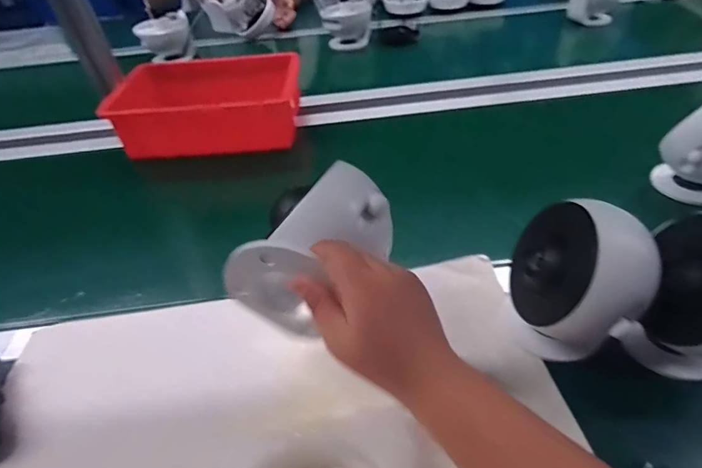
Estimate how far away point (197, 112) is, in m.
0.676
